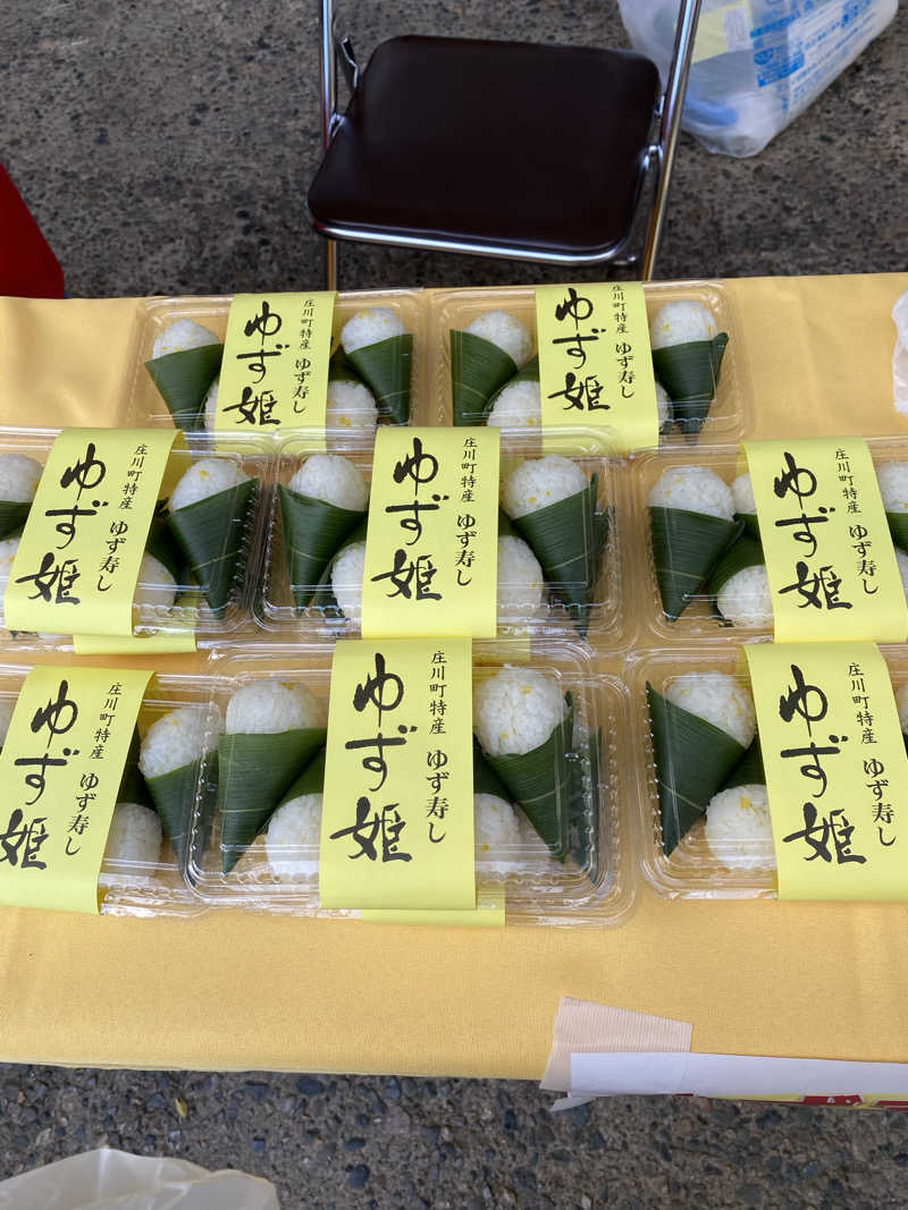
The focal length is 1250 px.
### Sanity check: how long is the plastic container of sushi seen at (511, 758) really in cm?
21.9

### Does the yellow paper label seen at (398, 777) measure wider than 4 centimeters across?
yep

